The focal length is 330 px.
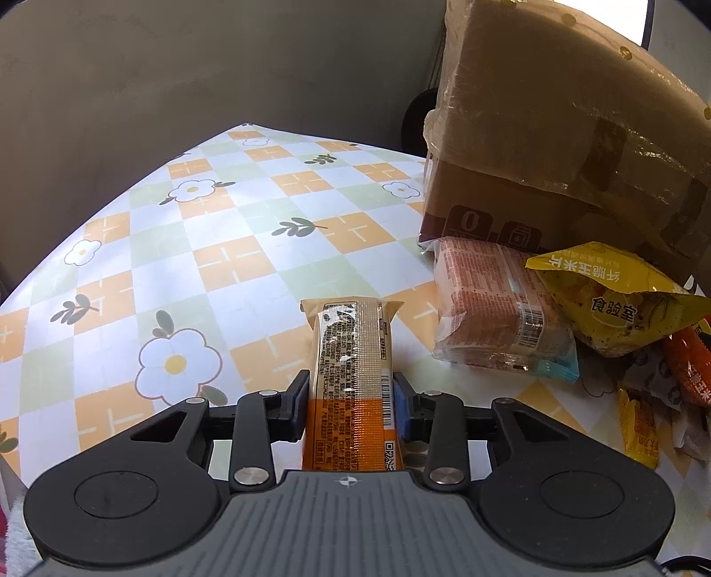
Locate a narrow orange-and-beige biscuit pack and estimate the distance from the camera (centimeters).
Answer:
[353,377], 13.2 centimeters

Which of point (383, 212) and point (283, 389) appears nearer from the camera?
point (283, 389)

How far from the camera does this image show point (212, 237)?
26.8cm

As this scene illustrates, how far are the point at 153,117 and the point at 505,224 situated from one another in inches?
40.01

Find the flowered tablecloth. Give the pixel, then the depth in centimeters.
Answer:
[222,266], 24.3 centimeters

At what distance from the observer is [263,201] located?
31.9 cm

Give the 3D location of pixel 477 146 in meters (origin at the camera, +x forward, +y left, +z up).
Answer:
(0.201, -0.086, 0.106)

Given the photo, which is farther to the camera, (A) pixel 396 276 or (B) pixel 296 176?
(B) pixel 296 176

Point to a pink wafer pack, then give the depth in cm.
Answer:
(497, 315), 17.7 cm

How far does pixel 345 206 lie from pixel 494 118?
6.92 inches

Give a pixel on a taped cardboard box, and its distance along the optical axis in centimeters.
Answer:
[555,147], 18.1 centimeters

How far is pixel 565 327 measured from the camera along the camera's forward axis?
17.7cm

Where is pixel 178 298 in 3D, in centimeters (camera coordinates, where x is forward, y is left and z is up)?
(21.5, 12.4, 0.0)

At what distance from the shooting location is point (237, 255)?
0.832 ft

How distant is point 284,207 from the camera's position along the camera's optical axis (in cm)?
31.2

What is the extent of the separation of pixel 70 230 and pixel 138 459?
1168 millimetres

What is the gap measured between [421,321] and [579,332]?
110 mm

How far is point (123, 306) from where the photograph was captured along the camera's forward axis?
202mm

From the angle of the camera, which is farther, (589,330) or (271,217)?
(271,217)

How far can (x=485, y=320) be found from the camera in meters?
0.18

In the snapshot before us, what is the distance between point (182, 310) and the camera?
20.8 cm

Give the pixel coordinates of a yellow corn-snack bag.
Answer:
(617, 302)
